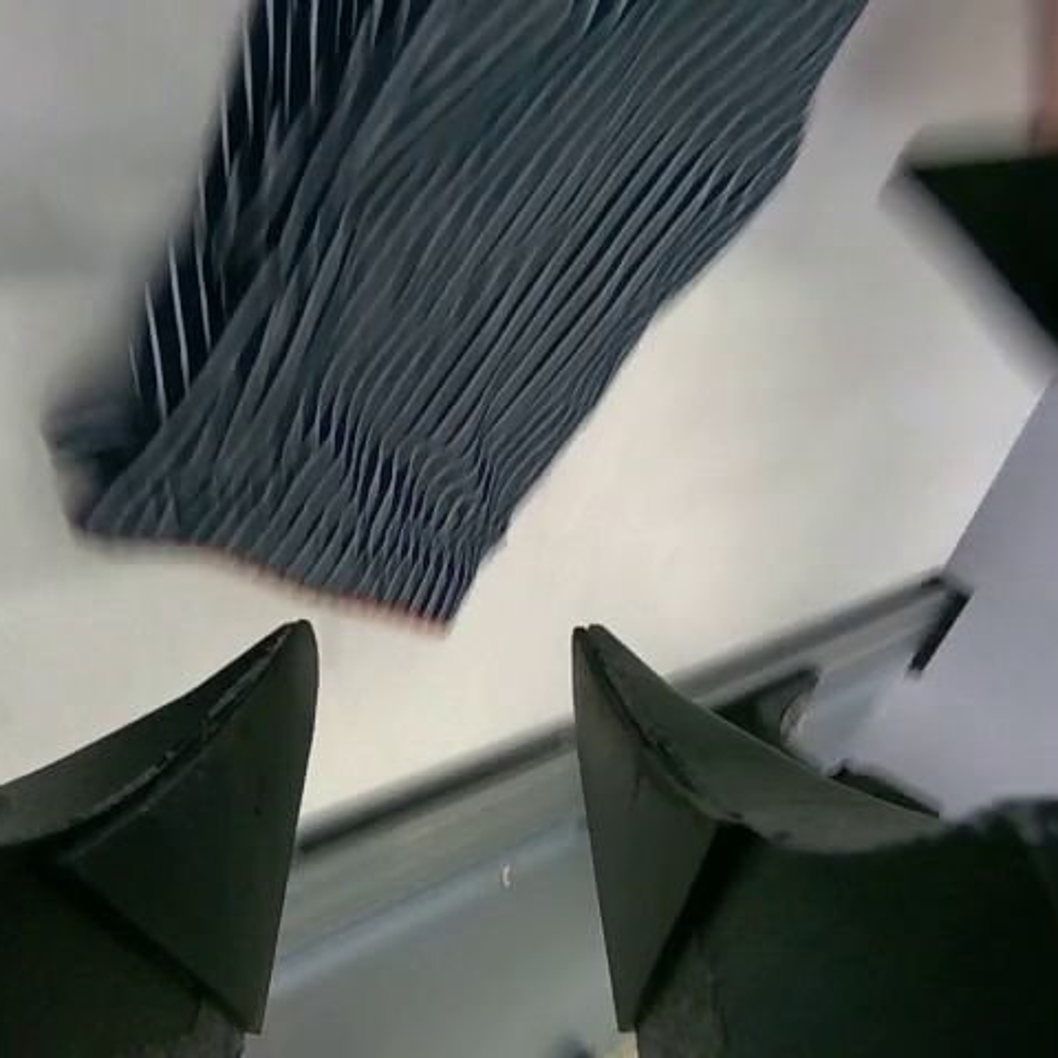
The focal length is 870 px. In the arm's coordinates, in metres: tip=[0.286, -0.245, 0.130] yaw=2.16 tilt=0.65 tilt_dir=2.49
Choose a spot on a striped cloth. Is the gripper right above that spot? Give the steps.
Striped cloth: pixel (459, 197)
Spot straight below the gripper: (198, 371)
Offset right in the picture ≈ 0.082 m
Offset up in the picture ≈ 0.028 m
Picture right, in the arm's axes = (cos(yaw), sin(yaw)) = (cos(2.16), sin(2.16)) = (-0.556, 0.831)
Picture up, in the arm's axes = (-sin(yaw), cos(yaw)) = (-0.831, -0.556)
Move = offset right × picture right + offset up × picture up = 0.082 × (-0.556, 0.831) + 0.028 × (-0.831, -0.556) = (-0.069, 0.053) m
Target = tip + move = (0.286, -0.245) + (-0.069, 0.053) = (0.217, -0.192) m
Length of the move = √((-0.069)² + 0.053²) = 0.087 m
Lined up (within 0.02 m)? 0.087 ≥ 0.02, so no
